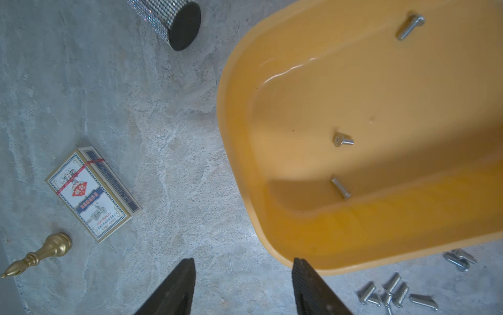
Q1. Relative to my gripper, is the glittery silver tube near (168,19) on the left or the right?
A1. left

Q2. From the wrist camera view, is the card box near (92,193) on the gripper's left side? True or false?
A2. true

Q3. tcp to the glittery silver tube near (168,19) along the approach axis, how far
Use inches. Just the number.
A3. 3.8

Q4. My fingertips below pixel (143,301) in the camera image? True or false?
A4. false

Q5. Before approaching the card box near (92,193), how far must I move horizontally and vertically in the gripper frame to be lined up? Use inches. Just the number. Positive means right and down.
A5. -6.5, 0.9

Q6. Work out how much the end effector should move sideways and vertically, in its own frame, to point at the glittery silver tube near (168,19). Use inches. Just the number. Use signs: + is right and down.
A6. -2.2, -4.6

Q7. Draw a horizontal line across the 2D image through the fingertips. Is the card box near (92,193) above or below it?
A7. above

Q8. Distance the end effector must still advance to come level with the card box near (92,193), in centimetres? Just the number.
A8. 9.2

